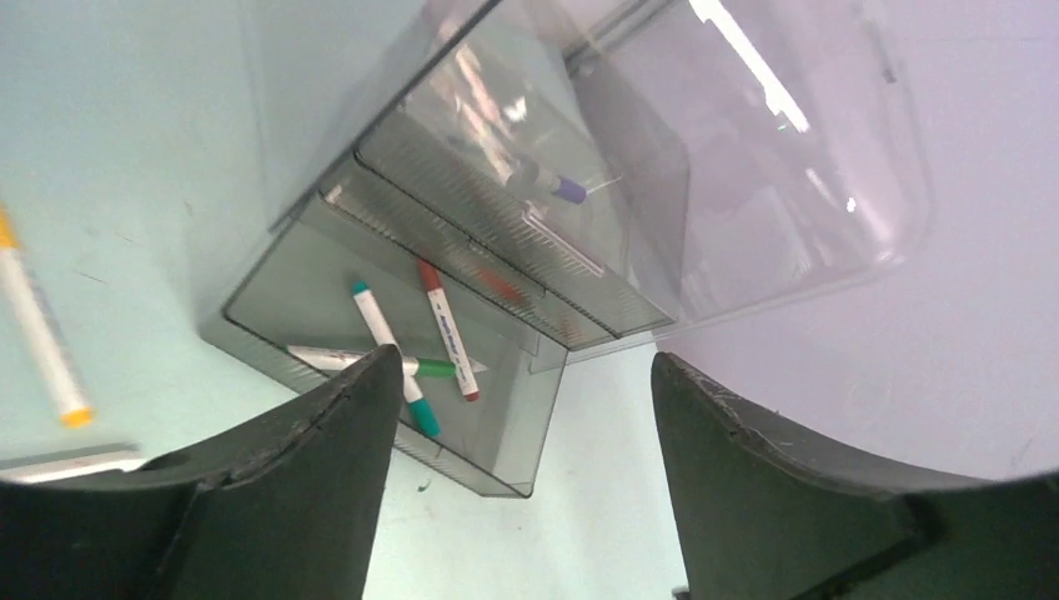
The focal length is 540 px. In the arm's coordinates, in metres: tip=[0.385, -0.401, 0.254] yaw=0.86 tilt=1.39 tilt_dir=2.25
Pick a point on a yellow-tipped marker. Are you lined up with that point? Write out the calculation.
Yellow-tipped marker: pixel (24, 294)
Going straight down, the gripper lands at: (235, 460)
Gap right in the image ≈ -0.113 m
Gap up in the image ≈ 0.067 m
Image right, in the arm's axes = (cos(yaw), sin(yaw)) = (cos(0.86), sin(0.86)) = (0.652, 0.758)
Image up, in the arm's axes = (-sin(yaw), cos(yaw)) = (-0.758, 0.652)
Move = gap right * image right + gap up * image up = -0.113 * (0.652, 0.758) + 0.067 * (-0.758, 0.652) = (-0.124, -0.042) m
Target = tip + move = (0.385, -0.401) + (-0.124, -0.042) = (0.261, -0.443) m
Length of the move = sqrt((-0.124)^2 + (-0.042)^2) = 0.131 m
Lined up (within 0.02 m)? 0.131 >= 0.02, so no
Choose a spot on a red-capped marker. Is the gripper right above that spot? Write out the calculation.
Red-capped marker: pixel (465, 363)
Going straight down, the gripper lands at: (235, 460)
Gap right in the image ≈ 0.145 m
Gap up in the image ≈ 0.087 m
Image right, in the arm's axes = (cos(yaw), sin(yaw)) = (cos(0.86), sin(0.86)) = (0.652, 0.758)
Image up, in the arm's axes = (-sin(yaw), cos(yaw)) = (-0.758, 0.652)
Move = gap right * image right + gap up * image up = 0.145 * (0.652, 0.758) + 0.087 * (-0.758, 0.652) = (0.029, 0.167) m
Target = tip + move = (0.385, -0.401) + (0.029, 0.167) = (0.414, -0.234) m
Length of the move = sqrt(0.029^2 + 0.167^2) = 0.169 m
Lined up (within 0.02 m)? 0.169 >= 0.02, so no
